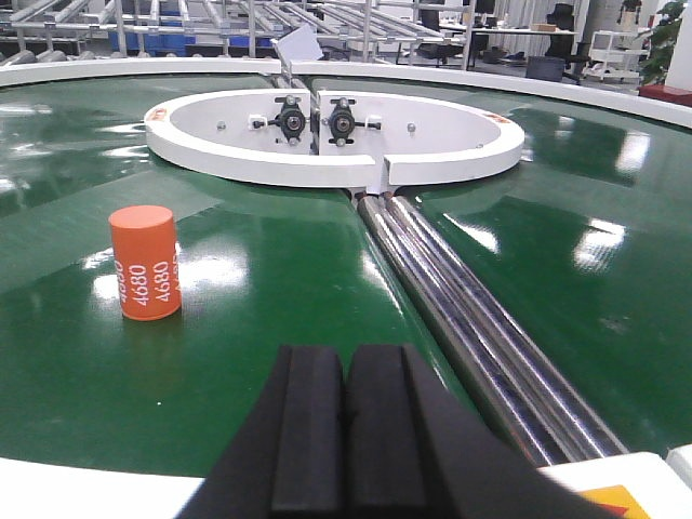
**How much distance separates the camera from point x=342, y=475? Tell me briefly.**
Approximately 79 mm.

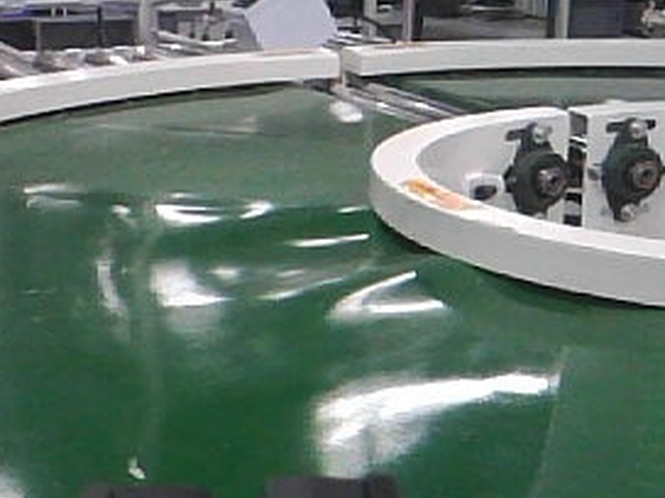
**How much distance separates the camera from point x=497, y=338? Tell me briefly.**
Approximately 725 mm.

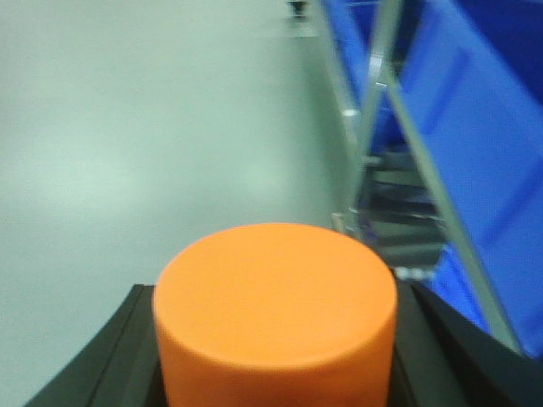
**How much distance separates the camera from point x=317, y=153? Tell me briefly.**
Approximately 1628 mm.

